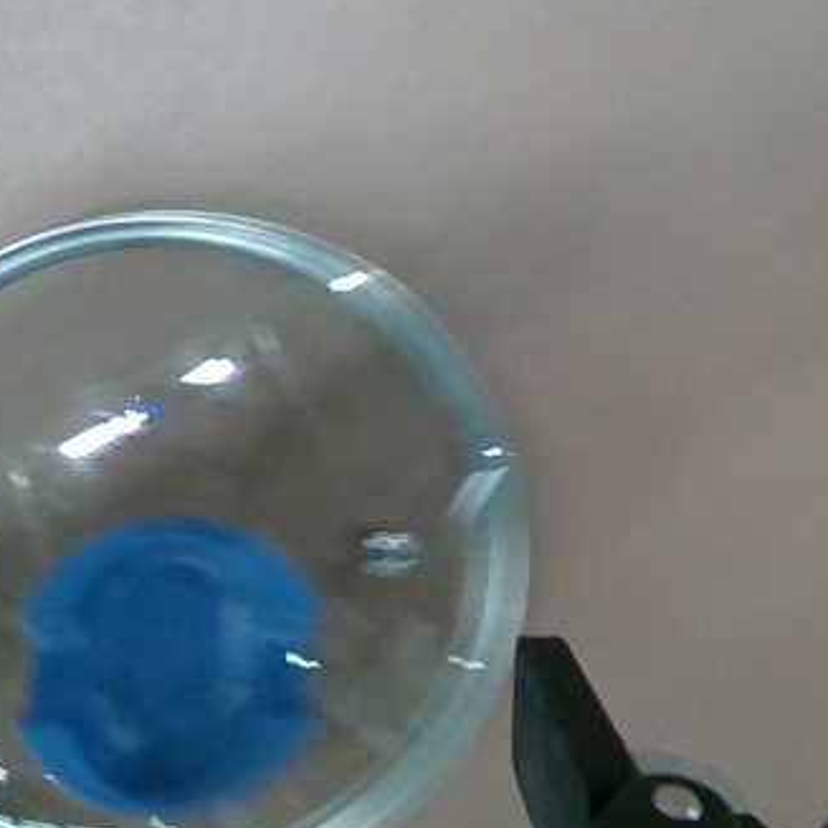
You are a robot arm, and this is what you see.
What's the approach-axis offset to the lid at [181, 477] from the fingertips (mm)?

Still 72 millimetres.

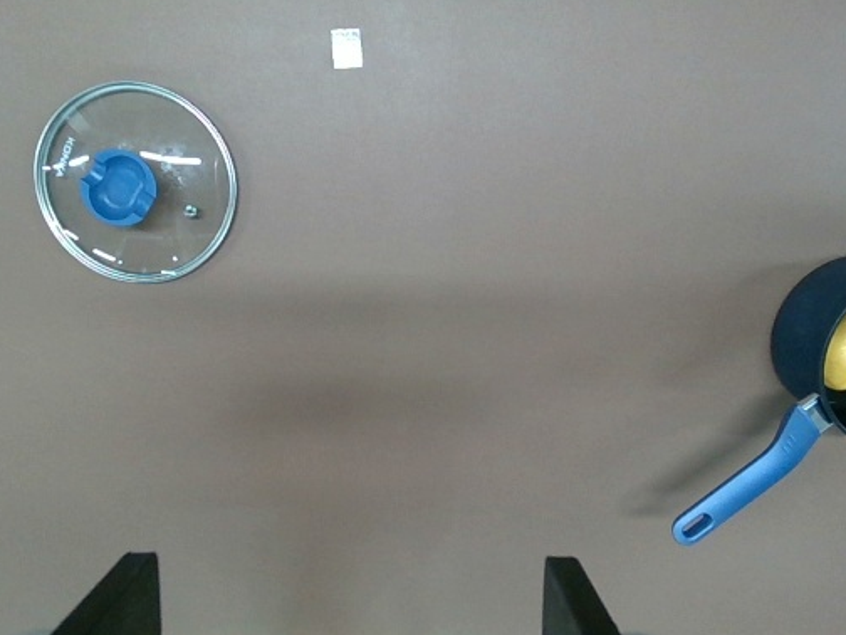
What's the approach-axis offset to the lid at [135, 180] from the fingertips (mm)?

Still 369 millimetres.

